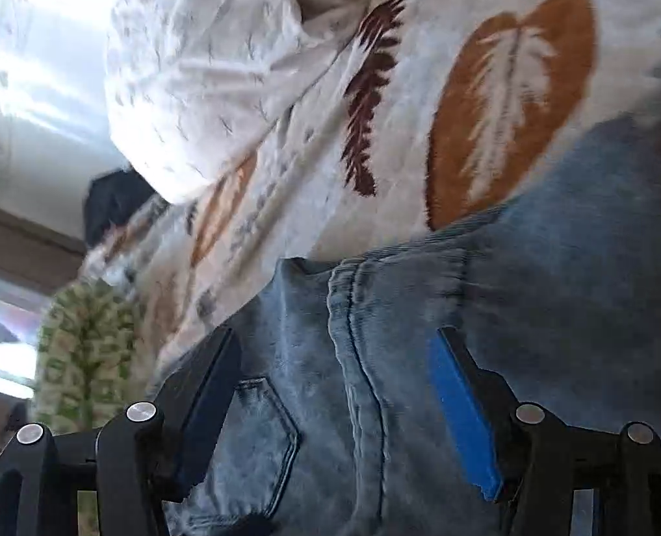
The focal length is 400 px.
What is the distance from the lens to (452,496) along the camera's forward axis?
0.446 feet

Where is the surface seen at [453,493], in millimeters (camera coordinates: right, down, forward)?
(48, 91, 136)

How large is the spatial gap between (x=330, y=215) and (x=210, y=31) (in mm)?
254

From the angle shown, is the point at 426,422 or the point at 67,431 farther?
the point at 67,431

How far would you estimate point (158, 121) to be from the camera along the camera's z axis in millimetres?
437

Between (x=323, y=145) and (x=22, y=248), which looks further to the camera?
(x=22, y=248)

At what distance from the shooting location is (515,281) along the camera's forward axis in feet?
0.434

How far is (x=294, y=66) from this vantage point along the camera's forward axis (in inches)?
14.22

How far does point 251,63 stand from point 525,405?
38.4cm

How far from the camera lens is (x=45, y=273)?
1096mm

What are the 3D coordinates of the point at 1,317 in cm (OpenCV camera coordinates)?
(-103.2, 18.6, 94.2)

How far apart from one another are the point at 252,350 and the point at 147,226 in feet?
1.559

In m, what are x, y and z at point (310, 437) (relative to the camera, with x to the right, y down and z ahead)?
(-0.011, 0.094, 0.208)

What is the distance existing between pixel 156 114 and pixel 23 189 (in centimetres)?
106.5

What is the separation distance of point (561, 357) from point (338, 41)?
1.138ft

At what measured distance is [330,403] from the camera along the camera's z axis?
20.3cm

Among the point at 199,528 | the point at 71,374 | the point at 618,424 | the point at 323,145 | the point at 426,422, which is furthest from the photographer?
the point at 71,374

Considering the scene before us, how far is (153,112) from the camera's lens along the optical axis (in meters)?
0.432

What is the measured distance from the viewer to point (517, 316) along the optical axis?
128 mm

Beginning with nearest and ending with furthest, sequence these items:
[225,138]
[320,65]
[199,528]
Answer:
[199,528] < [320,65] < [225,138]

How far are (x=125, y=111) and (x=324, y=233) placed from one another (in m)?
0.382

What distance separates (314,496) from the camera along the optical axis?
0.191m

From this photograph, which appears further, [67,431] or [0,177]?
[0,177]
